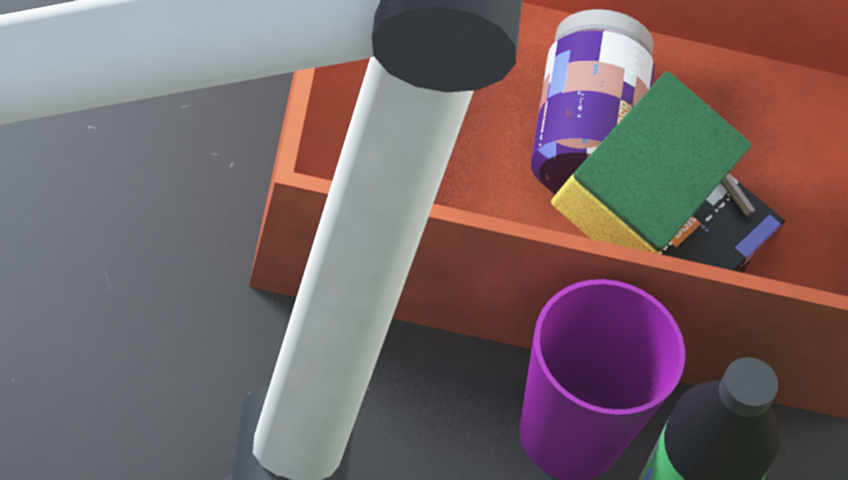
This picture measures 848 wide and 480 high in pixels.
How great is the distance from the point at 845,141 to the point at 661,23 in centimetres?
14.0

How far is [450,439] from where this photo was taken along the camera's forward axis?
2.011 metres

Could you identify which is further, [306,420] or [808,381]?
[808,381]

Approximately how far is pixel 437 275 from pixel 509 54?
55.8 centimetres

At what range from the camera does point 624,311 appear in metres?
1.971

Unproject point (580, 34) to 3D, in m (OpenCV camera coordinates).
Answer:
(0.097, -0.127, 2.100)

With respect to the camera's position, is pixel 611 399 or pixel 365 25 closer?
pixel 365 25

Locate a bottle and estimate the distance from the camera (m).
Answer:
(721, 428), 1.863 m

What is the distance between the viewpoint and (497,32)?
1437 millimetres

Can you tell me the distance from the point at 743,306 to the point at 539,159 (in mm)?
175

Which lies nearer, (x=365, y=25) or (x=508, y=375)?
(x=365, y=25)

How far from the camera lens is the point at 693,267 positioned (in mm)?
1959

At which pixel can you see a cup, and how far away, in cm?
(601, 368), 201.5 cm

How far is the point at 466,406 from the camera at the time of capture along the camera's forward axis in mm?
2025

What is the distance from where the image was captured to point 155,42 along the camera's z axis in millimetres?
1478

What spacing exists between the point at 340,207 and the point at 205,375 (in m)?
0.423

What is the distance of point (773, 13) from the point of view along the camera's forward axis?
2151mm

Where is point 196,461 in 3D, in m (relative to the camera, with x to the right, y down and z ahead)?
(-0.133, 0.129, 1.975)

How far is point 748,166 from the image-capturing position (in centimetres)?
214.6
